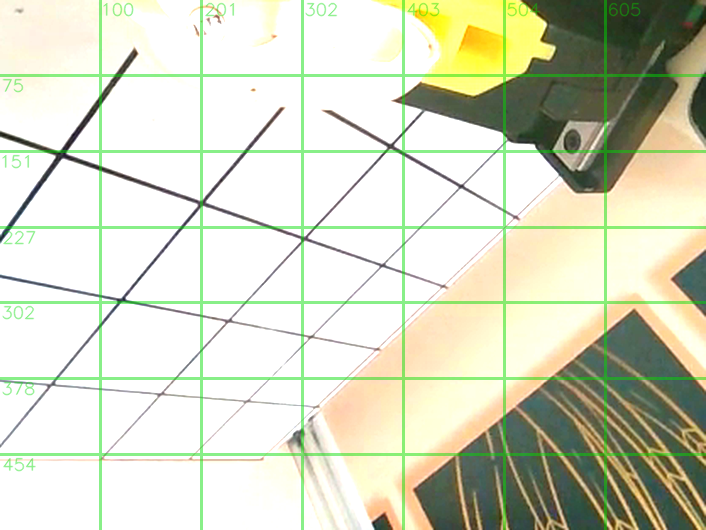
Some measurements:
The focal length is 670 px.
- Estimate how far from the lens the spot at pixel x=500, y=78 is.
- 13.3 cm
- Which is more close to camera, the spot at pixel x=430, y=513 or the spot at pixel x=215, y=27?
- the spot at pixel x=215, y=27
